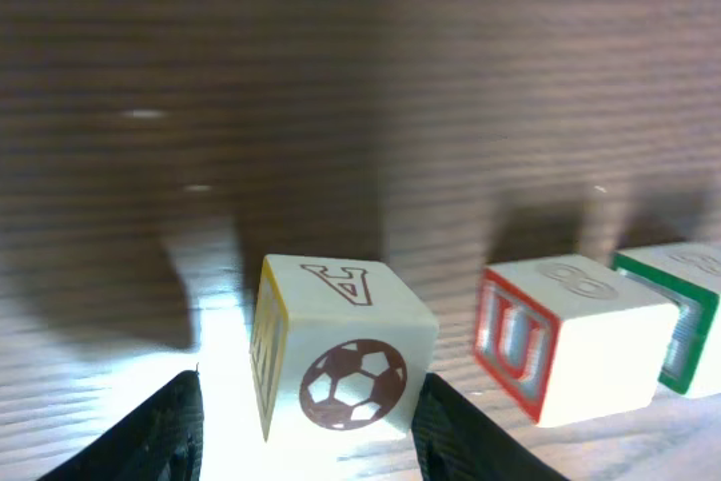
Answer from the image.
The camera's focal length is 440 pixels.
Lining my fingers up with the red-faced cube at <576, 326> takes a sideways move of 0.057 m right.
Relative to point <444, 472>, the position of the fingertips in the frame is higher.
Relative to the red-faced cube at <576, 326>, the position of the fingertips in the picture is lower.
